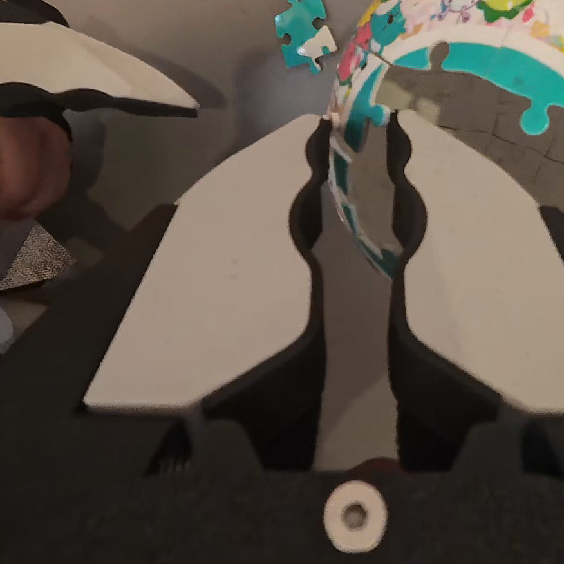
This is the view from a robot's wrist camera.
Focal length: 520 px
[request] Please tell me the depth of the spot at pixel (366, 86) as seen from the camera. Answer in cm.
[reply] ~12.4 cm
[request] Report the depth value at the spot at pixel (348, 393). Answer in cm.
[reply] ~31.2 cm
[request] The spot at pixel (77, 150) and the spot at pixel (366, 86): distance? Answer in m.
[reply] ~0.244 m
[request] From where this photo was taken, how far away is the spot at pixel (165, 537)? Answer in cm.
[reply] ~5.7 cm
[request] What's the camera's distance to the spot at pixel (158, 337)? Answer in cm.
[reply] ~7.8 cm
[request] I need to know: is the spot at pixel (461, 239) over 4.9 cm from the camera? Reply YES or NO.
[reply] YES
